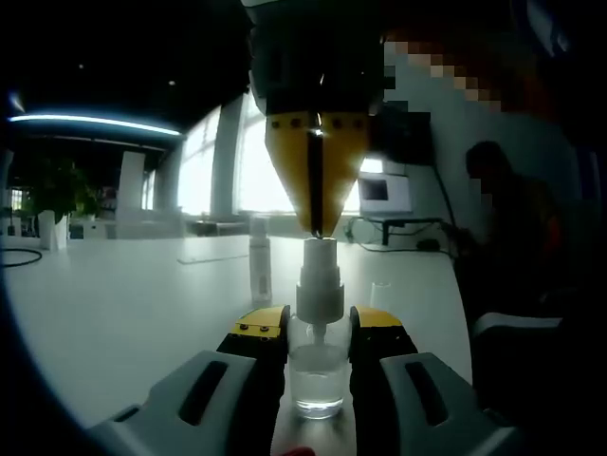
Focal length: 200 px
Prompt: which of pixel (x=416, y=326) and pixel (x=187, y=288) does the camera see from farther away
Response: Pixel (x=187, y=288).

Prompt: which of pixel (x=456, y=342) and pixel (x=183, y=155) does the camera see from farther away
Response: Pixel (x=183, y=155).

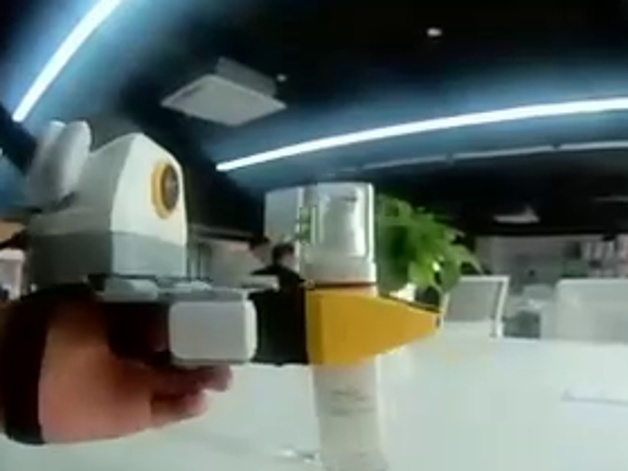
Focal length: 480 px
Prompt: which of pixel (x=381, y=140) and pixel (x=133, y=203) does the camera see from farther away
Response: Pixel (x=381, y=140).

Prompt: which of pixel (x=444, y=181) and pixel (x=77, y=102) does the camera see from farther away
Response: Pixel (x=444, y=181).

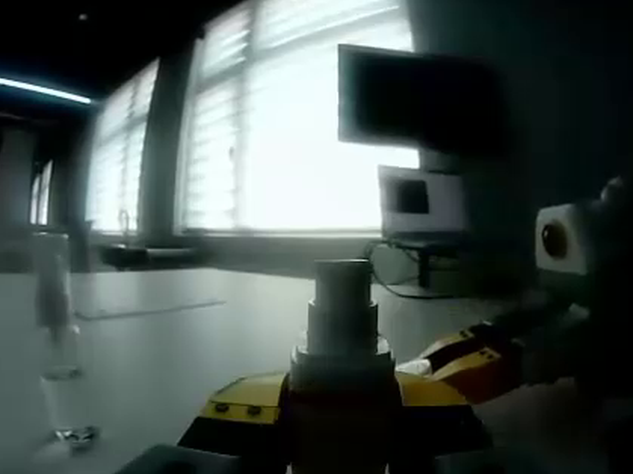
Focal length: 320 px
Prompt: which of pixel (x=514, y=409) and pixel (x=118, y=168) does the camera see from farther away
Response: Pixel (x=118, y=168).

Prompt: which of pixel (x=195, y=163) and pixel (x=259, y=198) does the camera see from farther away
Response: Pixel (x=195, y=163).

